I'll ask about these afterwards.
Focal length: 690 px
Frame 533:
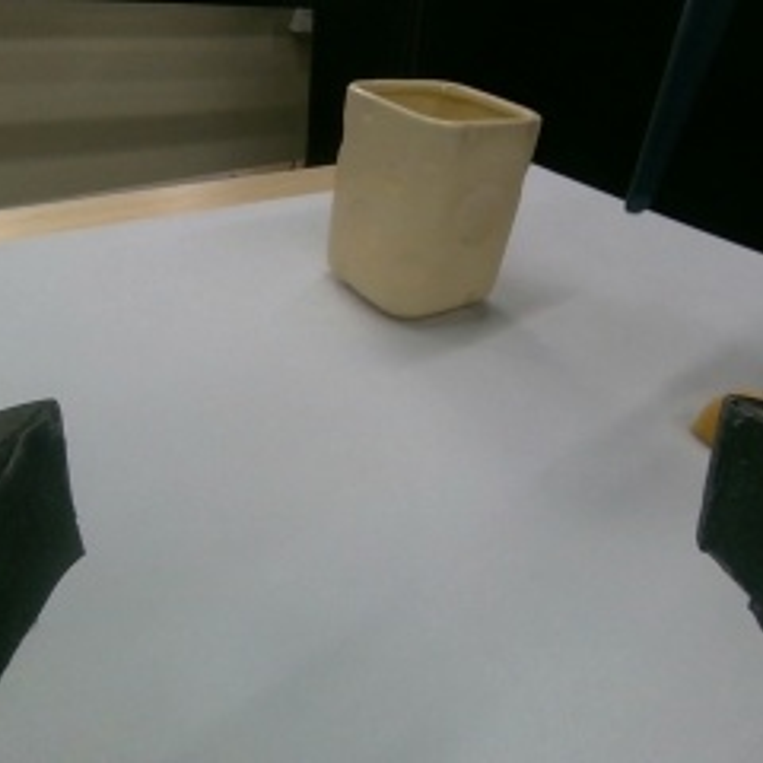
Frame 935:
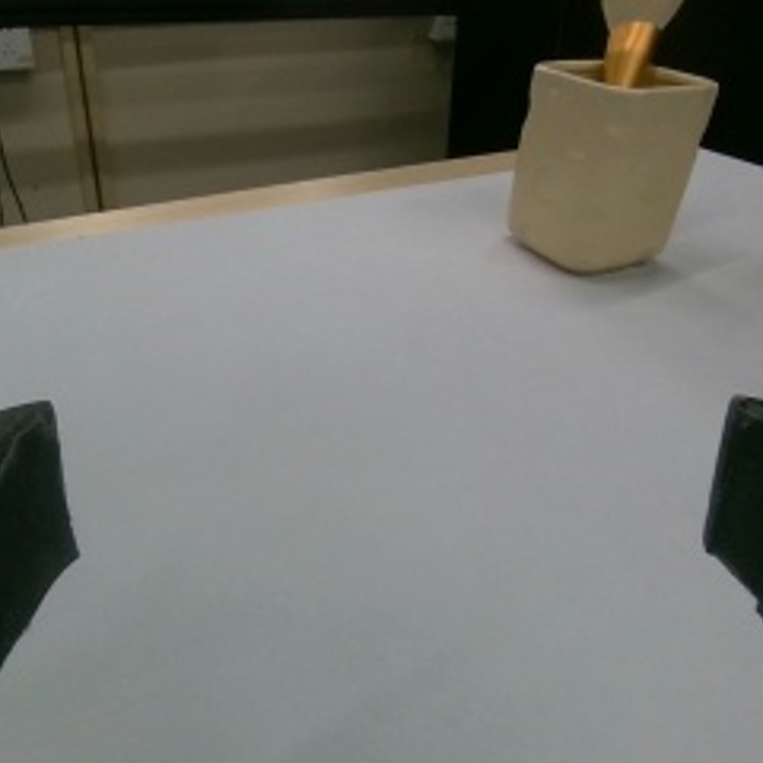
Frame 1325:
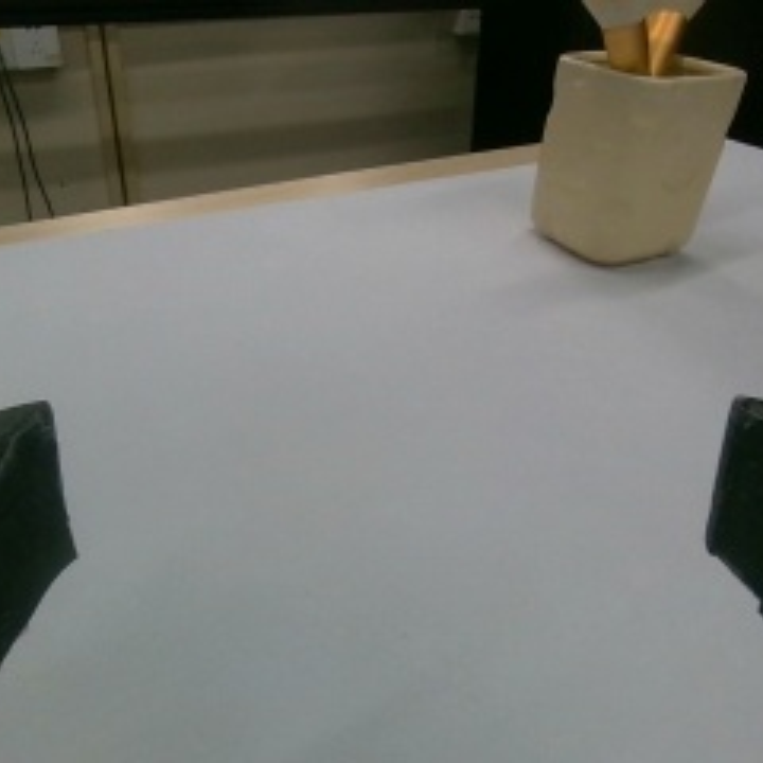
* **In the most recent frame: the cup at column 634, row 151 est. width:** 0.097 metres
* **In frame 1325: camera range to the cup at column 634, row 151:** 0.376 metres
